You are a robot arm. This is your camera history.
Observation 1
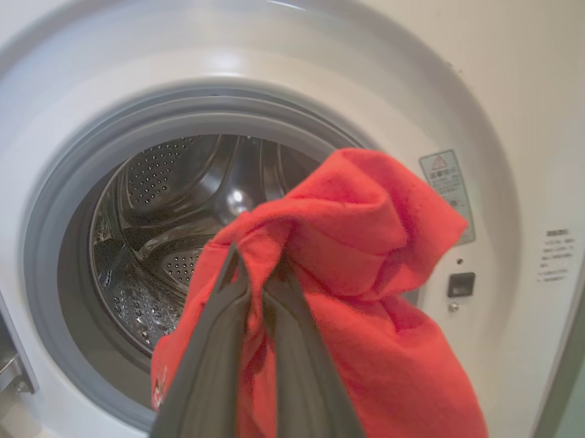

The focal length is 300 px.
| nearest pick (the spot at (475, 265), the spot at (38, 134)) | the spot at (38, 134) |
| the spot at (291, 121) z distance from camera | 21 cm |
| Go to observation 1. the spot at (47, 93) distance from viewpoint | 18 cm |
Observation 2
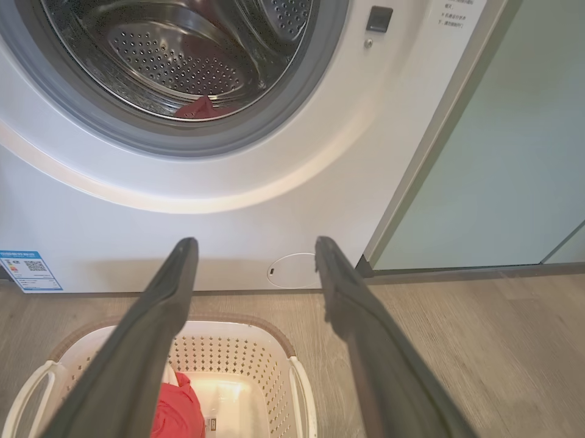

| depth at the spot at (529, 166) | 47 cm |
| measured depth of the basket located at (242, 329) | 41 cm |
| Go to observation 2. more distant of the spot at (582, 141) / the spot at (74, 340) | the spot at (582, 141) |
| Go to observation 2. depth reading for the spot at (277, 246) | 49 cm |
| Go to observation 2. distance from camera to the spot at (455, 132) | 39 cm |
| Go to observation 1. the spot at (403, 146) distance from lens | 22 cm |
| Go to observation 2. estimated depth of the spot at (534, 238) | 62 cm |
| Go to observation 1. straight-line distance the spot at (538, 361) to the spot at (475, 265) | 12 cm |
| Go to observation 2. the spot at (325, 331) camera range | 57 cm |
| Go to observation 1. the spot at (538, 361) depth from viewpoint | 29 cm |
